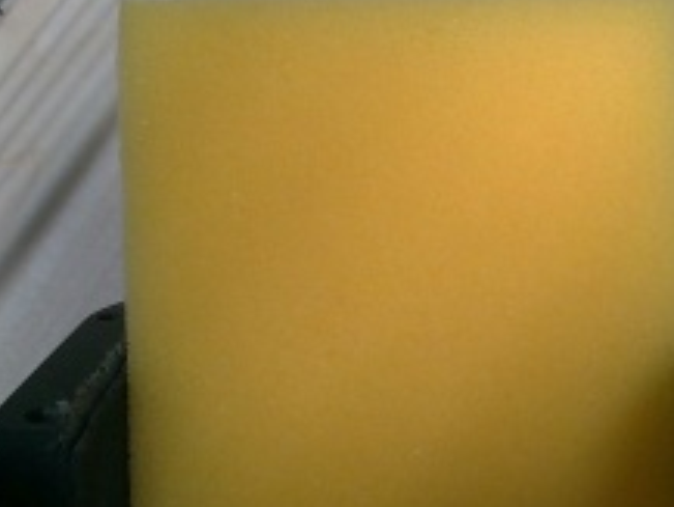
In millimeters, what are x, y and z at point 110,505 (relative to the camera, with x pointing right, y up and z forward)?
(-25, -28, 73)

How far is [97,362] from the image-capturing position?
3.00 inches

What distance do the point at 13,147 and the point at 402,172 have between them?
0.109 meters

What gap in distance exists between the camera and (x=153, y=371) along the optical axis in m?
0.077

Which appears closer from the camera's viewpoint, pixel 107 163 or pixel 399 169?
pixel 399 169

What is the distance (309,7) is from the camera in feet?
0.256

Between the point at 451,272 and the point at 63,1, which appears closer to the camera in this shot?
the point at 451,272

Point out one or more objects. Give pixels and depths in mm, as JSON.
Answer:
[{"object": "yellow sponge", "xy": [414, 325], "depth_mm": 77}]

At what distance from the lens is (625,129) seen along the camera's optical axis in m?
0.079

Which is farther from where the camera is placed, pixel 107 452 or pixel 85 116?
pixel 85 116

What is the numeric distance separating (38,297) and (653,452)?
125mm

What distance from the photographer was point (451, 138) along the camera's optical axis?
0.078 m

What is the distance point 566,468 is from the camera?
0.251ft

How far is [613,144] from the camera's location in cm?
7.9

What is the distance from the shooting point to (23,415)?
0.067m

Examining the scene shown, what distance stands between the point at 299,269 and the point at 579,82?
39 millimetres

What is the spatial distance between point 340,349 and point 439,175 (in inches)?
0.90

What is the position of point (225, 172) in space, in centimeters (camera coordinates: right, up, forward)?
(-1.3, 0.9, 7.7)
